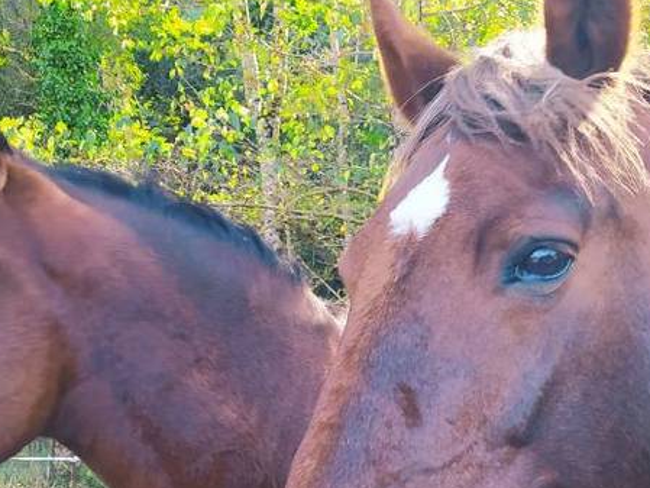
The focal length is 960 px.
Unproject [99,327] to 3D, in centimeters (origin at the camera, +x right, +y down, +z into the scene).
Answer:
(-55, 21, 232)

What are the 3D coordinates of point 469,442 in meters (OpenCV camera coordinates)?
(0.20, 0.27, 1.29)

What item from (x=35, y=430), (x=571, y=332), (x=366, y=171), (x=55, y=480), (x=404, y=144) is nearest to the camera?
(x=571, y=332)

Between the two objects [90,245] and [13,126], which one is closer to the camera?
[90,245]

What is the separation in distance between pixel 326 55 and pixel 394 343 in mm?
5068

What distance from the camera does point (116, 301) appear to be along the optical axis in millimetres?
2345

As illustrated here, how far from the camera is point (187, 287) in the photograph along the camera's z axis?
96.1 inches

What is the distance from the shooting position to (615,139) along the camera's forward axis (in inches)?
57.2

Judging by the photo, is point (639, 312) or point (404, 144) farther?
point (404, 144)

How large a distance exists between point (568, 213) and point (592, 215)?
5 centimetres

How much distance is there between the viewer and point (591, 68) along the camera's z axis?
5.14 ft

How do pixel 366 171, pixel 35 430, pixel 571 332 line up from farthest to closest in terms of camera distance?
pixel 366 171 → pixel 35 430 → pixel 571 332

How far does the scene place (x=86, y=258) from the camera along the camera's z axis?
235 cm

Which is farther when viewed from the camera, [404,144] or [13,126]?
[13,126]

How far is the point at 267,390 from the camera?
2.46 m

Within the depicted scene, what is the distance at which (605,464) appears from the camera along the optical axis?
1387 millimetres

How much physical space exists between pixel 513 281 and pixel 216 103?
489 centimetres

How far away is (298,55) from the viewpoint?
20.3 ft

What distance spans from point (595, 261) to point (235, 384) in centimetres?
126

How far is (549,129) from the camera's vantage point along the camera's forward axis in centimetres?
143

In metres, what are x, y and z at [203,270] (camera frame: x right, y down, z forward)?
(-0.32, 0.07, 2.49)

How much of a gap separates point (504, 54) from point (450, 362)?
1.90 feet

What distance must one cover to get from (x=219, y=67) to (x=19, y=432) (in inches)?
175
